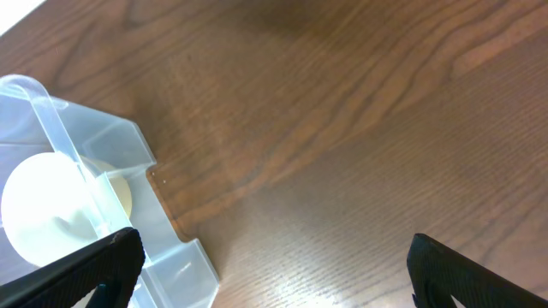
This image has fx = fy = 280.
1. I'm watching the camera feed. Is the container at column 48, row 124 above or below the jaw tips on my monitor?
Above.
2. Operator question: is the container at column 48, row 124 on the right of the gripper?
No.
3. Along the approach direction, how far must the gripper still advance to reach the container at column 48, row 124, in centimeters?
12.7
